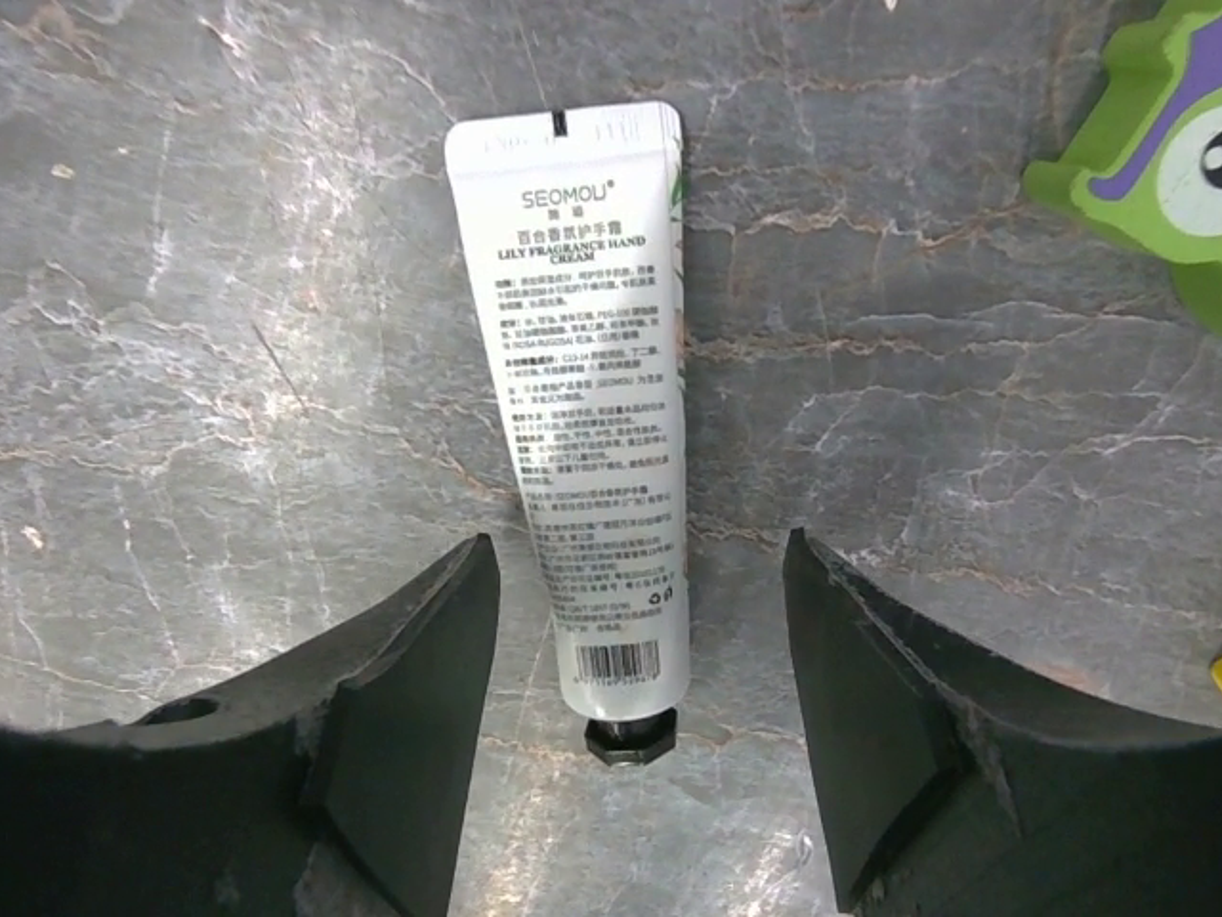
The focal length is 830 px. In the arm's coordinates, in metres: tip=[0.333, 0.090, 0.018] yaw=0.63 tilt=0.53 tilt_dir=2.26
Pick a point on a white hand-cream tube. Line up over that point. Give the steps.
White hand-cream tube: at (566, 176)
Where the gripper would land: (640, 553)
Gap right in the picture ≈ -0.011 m
Gap up in the picture ≈ 0.064 m
Picture right, in the arm's axes = (cos(yaw), sin(yaw)) = (cos(0.63), sin(0.63)) = (0.808, 0.589)
Picture up, in the arm's axes = (-sin(yaw), cos(yaw)) = (-0.589, 0.808)
Move = gap right × picture right + gap up × picture up = -0.011 × (0.808, 0.589) + 0.064 × (-0.589, 0.808) = (-0.047, 0.045) m
Goal = tip + move = (0.333, 0.090) + (-0.047, 0.045) = (0.286, 0.135) m
Length of the move = √((-0.047)² + 0.045²) = 0.065 m
Lined up before the move (within 0.02 m)? 0.065 ≥ 0.02, so no
